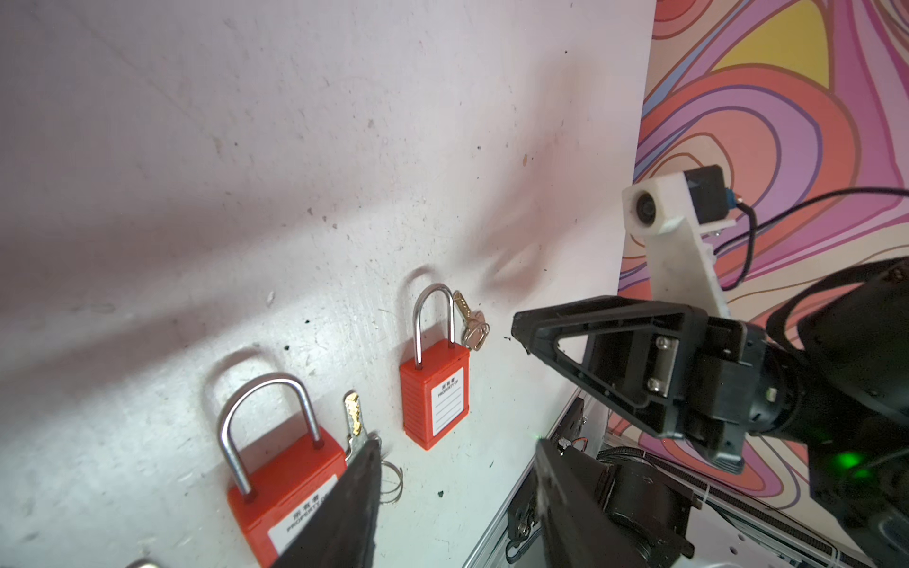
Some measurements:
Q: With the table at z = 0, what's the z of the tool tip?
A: 0.076 metres
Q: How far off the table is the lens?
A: 0.123 metres
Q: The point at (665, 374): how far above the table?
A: 0.114 metres
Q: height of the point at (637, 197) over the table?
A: 0.075 metres
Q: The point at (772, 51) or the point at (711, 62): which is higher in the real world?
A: The point at (772, 51)
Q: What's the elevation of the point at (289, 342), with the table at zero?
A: 0.000 metres
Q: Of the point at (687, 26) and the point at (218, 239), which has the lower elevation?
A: The point at (218, 239)
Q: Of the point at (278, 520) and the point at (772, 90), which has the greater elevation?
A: The point at (772, 90)
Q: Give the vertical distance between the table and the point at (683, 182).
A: 0.098 metres
